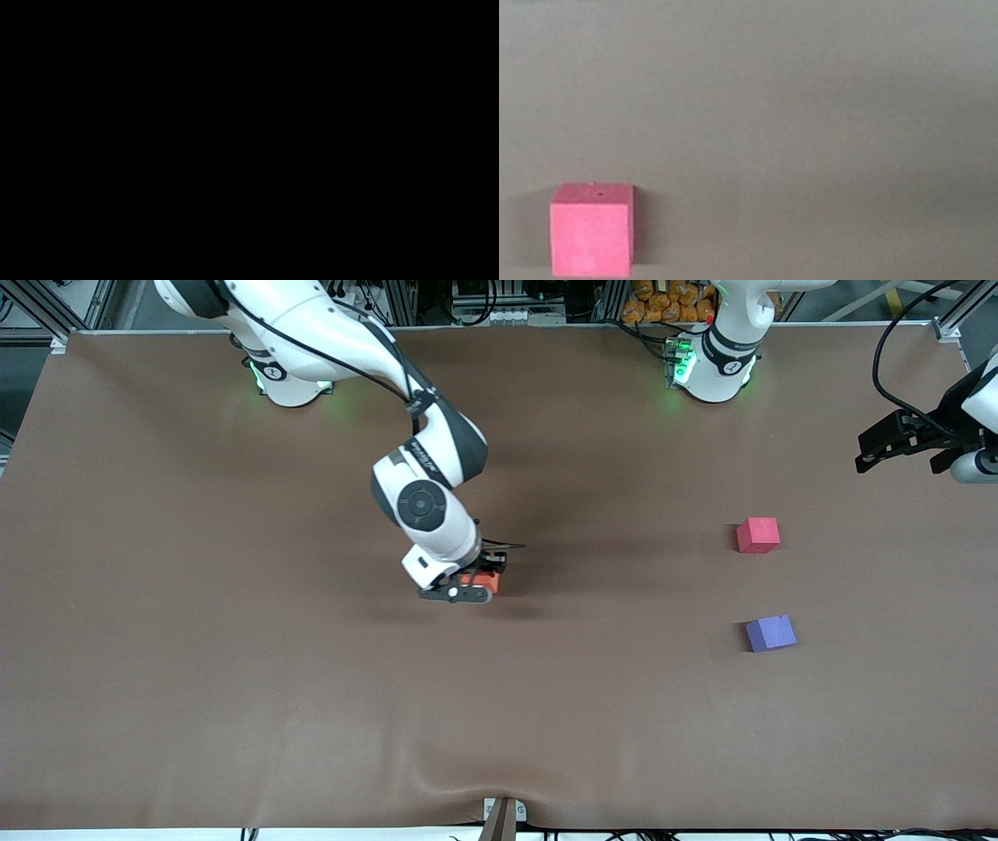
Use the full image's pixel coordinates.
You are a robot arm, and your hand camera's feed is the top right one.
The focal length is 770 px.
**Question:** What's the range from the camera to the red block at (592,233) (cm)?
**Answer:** 58.6 centimeters.

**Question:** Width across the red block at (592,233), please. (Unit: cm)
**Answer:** 6.5 centimeters.

